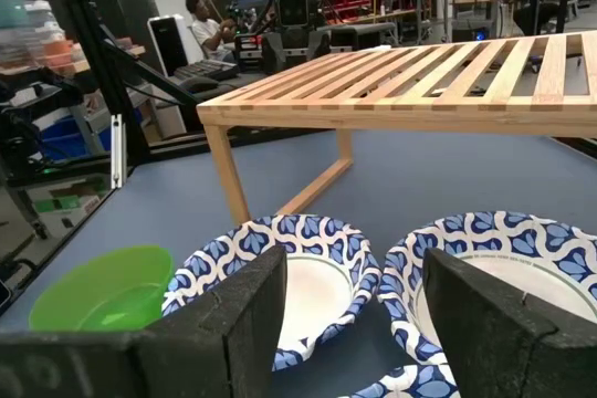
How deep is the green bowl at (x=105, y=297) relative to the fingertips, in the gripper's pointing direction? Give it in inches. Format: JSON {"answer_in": 8.1}
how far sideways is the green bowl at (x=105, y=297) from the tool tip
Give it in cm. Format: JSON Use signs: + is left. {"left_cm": 22.9}
